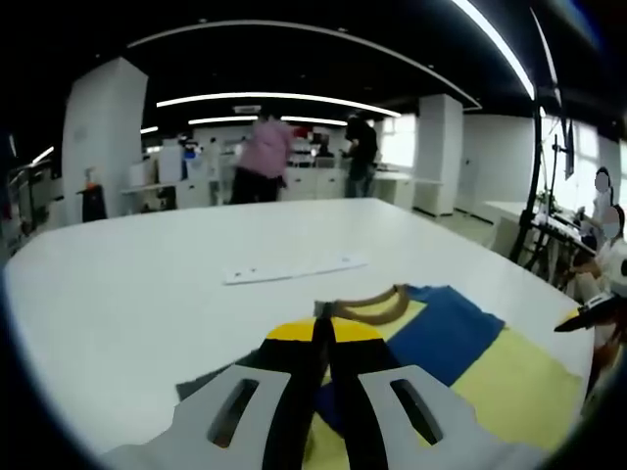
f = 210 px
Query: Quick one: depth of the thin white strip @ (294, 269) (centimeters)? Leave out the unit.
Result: 40.8
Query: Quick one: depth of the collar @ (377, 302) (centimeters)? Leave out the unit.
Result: 31.4
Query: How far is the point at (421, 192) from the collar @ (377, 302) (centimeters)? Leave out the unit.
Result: 420.8
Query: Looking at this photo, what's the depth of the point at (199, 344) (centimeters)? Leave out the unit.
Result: 20.9
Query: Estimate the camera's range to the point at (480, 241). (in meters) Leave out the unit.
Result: 2.624
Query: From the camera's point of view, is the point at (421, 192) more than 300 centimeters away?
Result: Yes.
